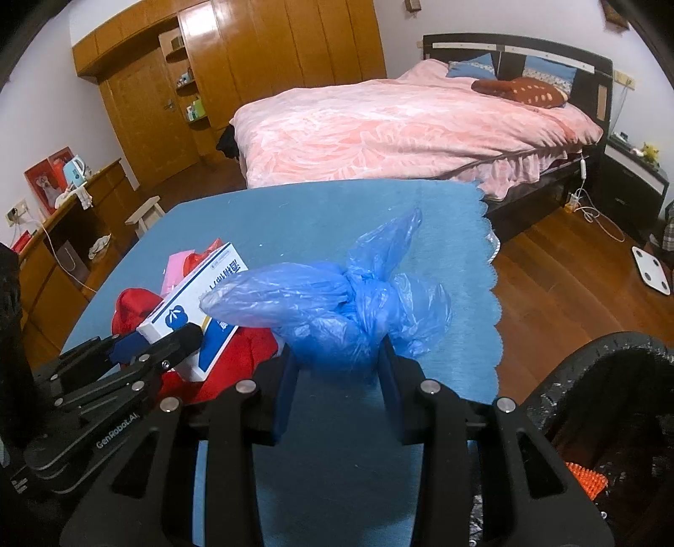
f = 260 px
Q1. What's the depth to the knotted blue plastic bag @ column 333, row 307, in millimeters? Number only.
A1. 112

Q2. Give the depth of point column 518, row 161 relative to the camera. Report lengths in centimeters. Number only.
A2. 66.1

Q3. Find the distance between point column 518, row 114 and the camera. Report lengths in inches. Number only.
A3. 24.7

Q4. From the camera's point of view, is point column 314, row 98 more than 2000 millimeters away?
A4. no

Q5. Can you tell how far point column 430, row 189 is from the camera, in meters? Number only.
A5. 0.319

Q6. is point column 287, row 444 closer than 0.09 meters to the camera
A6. no

